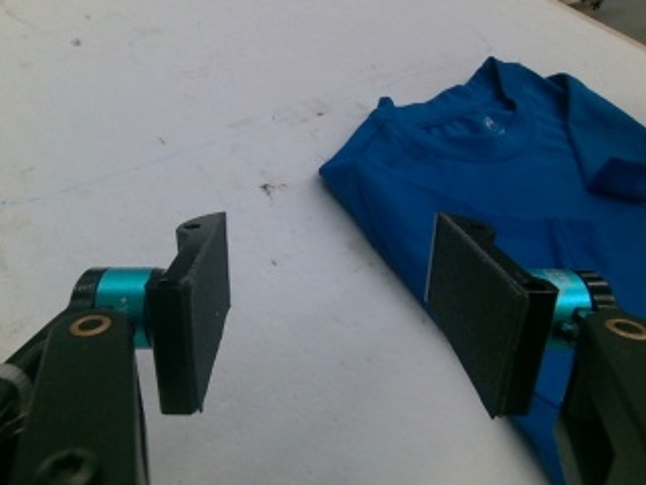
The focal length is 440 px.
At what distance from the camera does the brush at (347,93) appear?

I don't see the brush anywhere in the frame.

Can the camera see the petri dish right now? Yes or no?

No

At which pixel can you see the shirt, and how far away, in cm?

(572,170), 28.8 cm

